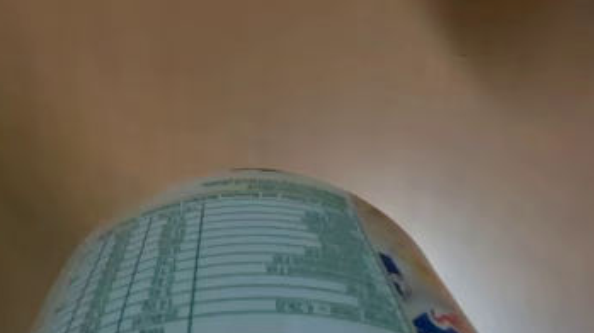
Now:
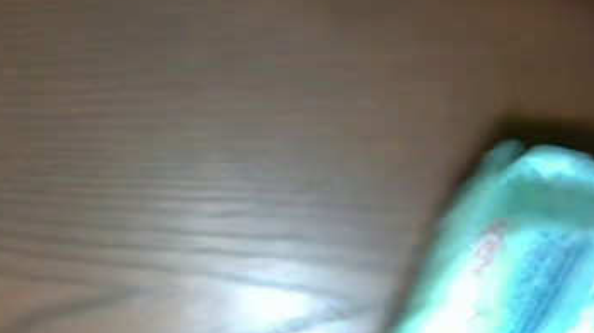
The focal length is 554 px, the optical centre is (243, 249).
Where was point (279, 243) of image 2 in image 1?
out of view
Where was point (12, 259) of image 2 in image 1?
out of view
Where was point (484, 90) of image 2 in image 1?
out of view
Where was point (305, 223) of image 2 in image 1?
out of view
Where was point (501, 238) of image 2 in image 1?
out of view
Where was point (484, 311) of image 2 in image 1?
out of view
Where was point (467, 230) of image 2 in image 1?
out of view
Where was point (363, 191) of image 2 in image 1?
out of view
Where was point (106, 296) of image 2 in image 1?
out of view
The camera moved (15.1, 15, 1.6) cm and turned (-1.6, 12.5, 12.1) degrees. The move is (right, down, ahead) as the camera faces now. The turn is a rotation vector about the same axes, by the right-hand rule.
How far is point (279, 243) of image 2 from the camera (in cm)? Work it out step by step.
In image 1: out of view, so can't triangulate
Depth by eye ~ 23.2 cm
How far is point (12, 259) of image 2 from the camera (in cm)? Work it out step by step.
In image 1: out of view, so can't triangulate
Depth by eye ~ 26.0 cm
